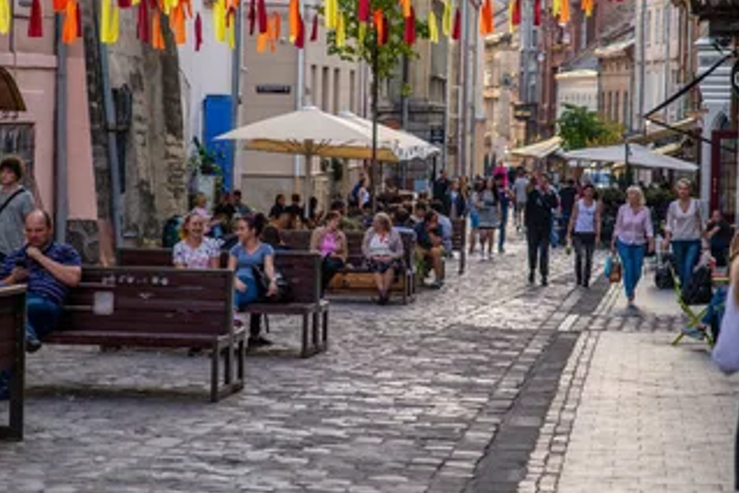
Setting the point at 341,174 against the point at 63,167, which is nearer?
the point at 63,167

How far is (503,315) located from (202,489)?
17.6 m

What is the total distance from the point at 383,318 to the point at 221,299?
450 inches

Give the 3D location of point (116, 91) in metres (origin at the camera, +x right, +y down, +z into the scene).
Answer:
(-4.03, -2.48, 37.58)

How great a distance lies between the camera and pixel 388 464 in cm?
1391

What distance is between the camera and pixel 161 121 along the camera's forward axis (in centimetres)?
4027

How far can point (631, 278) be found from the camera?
31971 mm

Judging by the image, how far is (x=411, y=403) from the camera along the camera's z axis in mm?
17610

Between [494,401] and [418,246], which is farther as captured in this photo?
[418,246]

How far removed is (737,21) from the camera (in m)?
27.9

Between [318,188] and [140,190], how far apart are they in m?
17.5

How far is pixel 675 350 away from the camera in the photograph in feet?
78.8

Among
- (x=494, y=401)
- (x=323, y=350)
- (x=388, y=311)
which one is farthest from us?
(x=388, y=311)

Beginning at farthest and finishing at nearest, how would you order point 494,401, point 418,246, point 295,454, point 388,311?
point 418,246 → point 388,311 → point 494,401 → point 295,454

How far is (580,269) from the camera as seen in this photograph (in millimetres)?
38442

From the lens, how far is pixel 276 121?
125ft

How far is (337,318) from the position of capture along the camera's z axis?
1108 inches

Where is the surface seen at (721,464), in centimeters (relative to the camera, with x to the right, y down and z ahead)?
(211, 130, 1410)

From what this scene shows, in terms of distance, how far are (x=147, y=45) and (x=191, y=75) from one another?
397 centimetres

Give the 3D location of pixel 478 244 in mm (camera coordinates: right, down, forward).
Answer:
(2612, -55, 56479)

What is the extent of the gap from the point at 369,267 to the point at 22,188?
547 inches

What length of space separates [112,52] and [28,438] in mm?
23740

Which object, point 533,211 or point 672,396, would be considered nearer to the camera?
point 672,396
